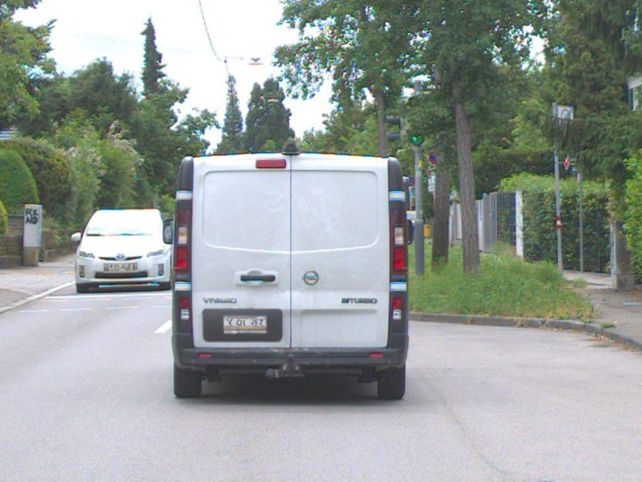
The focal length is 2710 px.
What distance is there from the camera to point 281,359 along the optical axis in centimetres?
2016

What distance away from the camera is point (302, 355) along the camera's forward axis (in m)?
20.3

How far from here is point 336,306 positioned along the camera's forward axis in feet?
66.5

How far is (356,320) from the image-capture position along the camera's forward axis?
66.5 feet

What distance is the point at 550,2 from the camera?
3733 centimetres

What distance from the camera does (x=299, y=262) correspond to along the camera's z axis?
798 inches

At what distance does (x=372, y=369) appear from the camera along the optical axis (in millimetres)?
20200

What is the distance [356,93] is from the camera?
208ft
